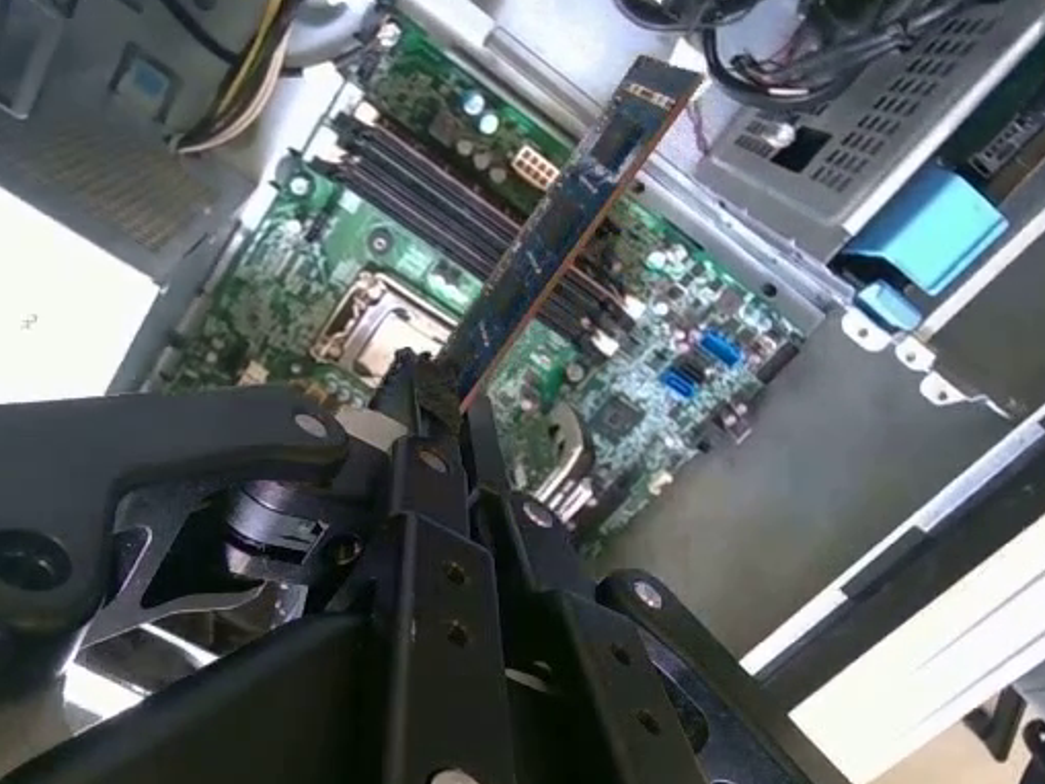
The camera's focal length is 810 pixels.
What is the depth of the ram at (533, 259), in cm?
14.5
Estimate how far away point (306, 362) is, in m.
0.40
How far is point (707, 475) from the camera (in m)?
0.40
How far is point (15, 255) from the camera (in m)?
0.23
